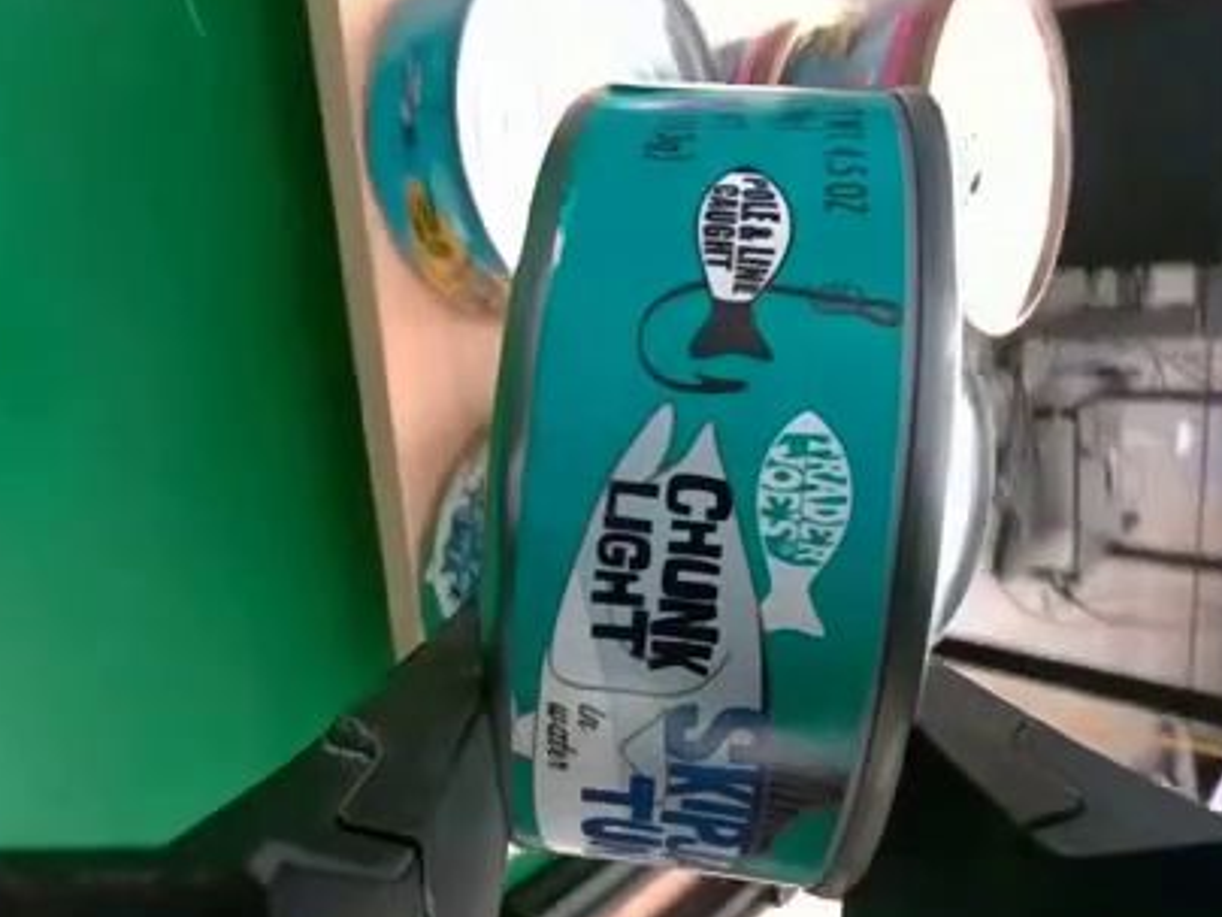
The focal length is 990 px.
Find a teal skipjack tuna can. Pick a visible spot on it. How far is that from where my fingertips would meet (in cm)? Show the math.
Where the fingertips would meet: pixel (672, 648), depth ≈ 10.9 cm
Teal skipjack tuna can: pixel (712, 594), depth ≈ 7.4 cm
Ahead = object depth - fingertip depth = 7.4 - 10.9 = -3.5 cm
Right of the fingertips ≈ 0.0 cm
Down from the fingertips ≈ -1.0 cm
Distance = sqrt(ahead^2 + right^2 + down^2) = sqrt((-3.5)^2 + 0.0^2 + (-1.0)^2) = 3.6 cm
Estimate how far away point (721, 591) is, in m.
0.074
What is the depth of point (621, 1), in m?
0.215
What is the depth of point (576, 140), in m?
0.082
